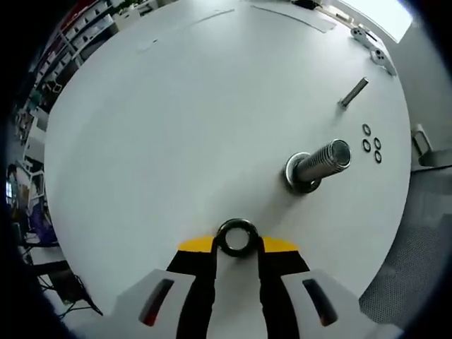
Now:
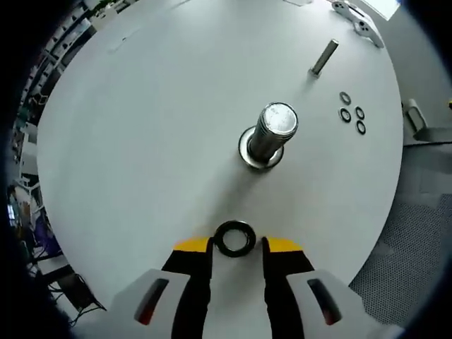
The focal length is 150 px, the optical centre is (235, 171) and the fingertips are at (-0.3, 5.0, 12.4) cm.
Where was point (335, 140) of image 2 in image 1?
[357, 169]
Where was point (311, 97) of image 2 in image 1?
[339, 128]
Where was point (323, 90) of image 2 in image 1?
[348, 122]
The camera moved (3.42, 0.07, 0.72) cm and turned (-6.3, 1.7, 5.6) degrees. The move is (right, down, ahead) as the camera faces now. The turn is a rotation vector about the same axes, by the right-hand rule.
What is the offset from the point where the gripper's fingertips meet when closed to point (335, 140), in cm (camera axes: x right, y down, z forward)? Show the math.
Match in image 1: (357, 169)
Lens distortion: too large to triangulate
Depth by eye ~ 13.0 cm
Right of the camera ~ 10.6 cm
Down from the camera ~ -3.3 cm
Offset = (right, down, depth) - fingertips = (10.6, -3.3, 13.0) - (-0.3, 5.0, 12.4) = (10.9, -8.3, 0.6) cm
Between the fingers? no
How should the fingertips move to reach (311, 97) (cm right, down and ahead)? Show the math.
Match in image 1: (339, 128)
Lens distortion: too large to triangulate
Depth by eye ~ 13.5 cm
Right of the camera ~ 8.4 cm
Down from the camera ~ -8.1 cm
Offset = (right, down, depth) - fingertips = (8.4, -8.1, 13.5) - (-0.3, 5.0, 12.4) = (8.7, -13.1, 1.1) cm
Between the fingers? no
